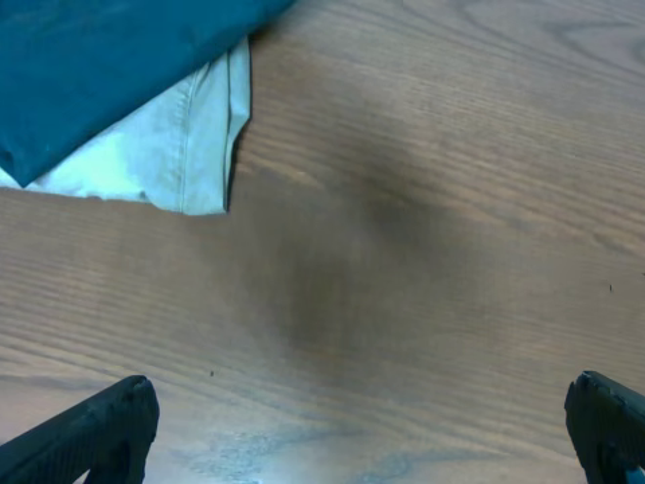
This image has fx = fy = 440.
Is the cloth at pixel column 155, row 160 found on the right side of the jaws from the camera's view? no
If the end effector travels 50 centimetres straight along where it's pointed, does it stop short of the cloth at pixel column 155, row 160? no
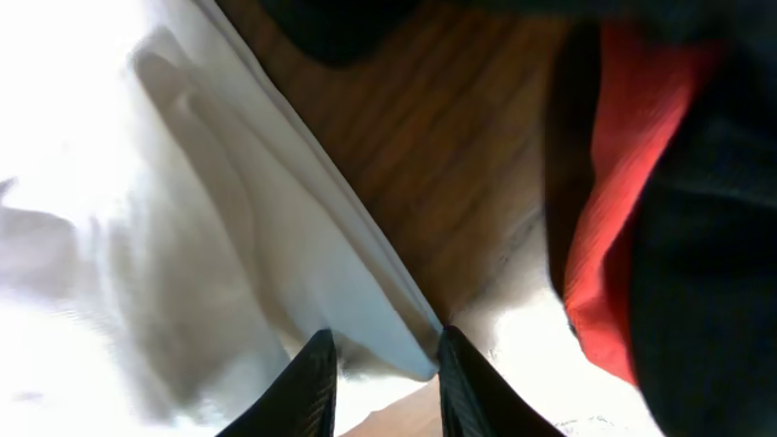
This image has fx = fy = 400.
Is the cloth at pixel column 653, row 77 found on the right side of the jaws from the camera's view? yes
